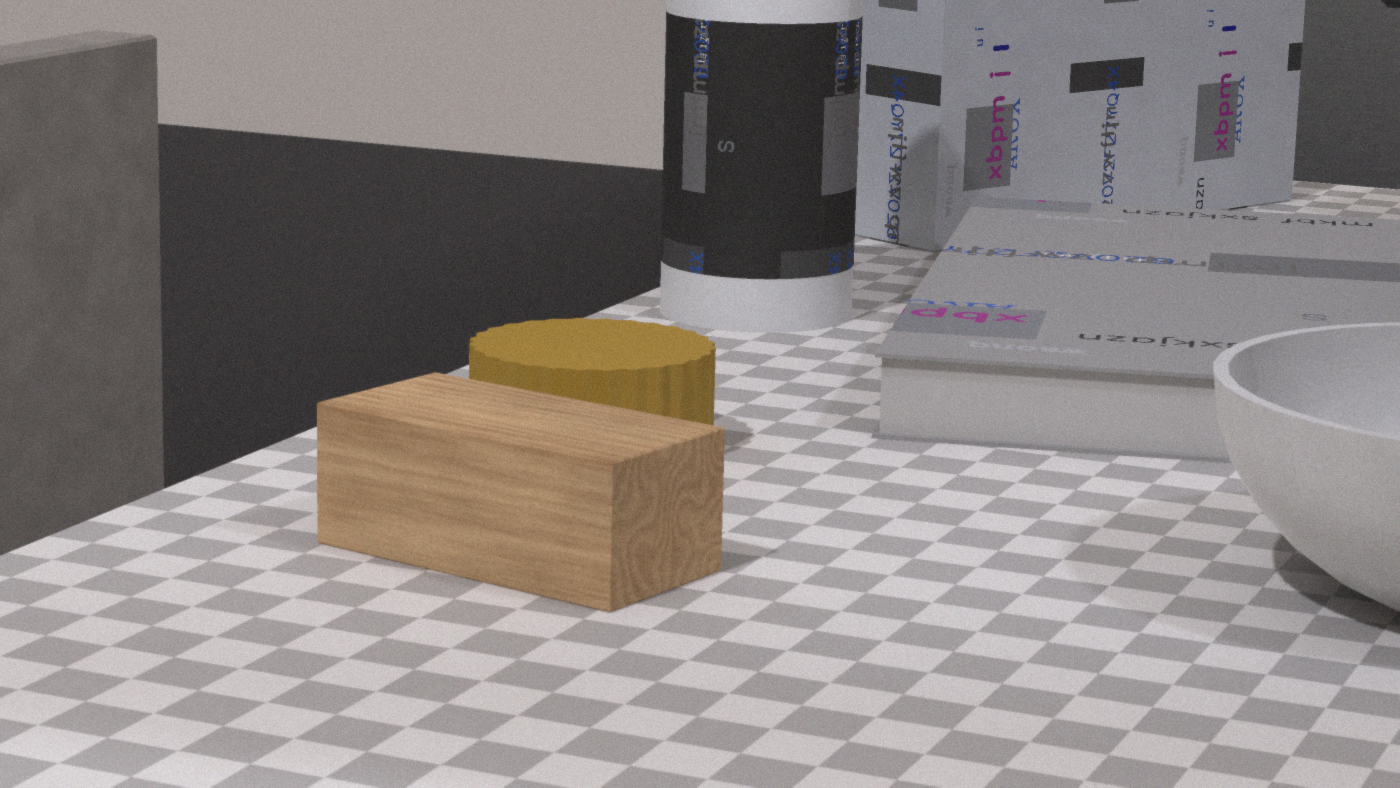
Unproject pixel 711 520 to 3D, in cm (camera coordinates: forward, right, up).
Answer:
(61.5, 0.2, -2.5)

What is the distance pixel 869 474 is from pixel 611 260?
14.052 feet

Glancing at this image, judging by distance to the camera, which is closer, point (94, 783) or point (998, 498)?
point (94, 783)

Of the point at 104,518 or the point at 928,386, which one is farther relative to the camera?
the point at 928,386

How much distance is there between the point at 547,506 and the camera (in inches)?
23.45

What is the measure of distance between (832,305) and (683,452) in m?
0.260

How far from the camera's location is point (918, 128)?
972mm

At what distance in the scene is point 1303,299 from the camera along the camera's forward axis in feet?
2.645

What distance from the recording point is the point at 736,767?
509 mm

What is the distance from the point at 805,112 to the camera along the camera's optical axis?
2.750 ft

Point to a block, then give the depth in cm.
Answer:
[521,489], 59.9 cm

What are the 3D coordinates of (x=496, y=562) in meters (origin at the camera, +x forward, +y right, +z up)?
(0.606, -0.040, -0.033)

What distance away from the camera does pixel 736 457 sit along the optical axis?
712 mm

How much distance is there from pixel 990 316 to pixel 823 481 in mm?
101

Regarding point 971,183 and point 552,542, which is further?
point 971,183

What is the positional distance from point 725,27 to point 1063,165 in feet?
0.686

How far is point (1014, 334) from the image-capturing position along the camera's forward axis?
754mm

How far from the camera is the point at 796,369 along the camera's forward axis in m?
0.805
